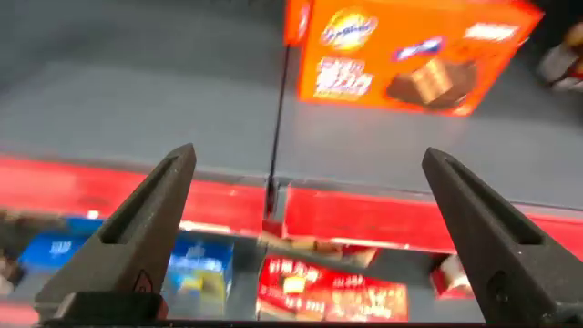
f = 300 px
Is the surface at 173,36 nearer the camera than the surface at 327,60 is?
No

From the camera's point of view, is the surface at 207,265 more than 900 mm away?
No

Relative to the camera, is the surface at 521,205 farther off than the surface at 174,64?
No

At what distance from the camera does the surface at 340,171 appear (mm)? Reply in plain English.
I'd estimate 218 mm.

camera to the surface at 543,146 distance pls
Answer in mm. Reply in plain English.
The surface at 543,146 sits about 265 mm away.

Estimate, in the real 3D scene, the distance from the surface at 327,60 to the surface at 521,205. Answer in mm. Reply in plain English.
My estimate is 181 mm.

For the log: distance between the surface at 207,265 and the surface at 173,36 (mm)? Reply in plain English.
About 306 mm apart.

